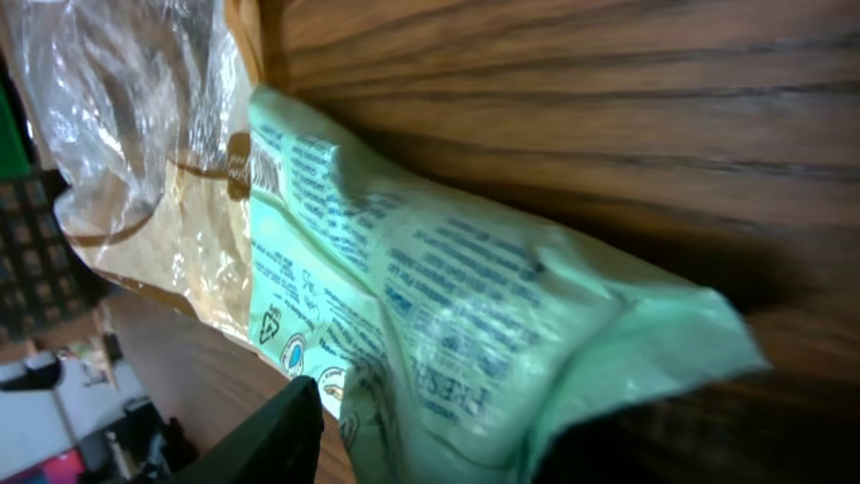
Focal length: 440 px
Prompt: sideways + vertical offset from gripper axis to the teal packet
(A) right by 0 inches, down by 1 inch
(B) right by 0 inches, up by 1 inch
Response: B

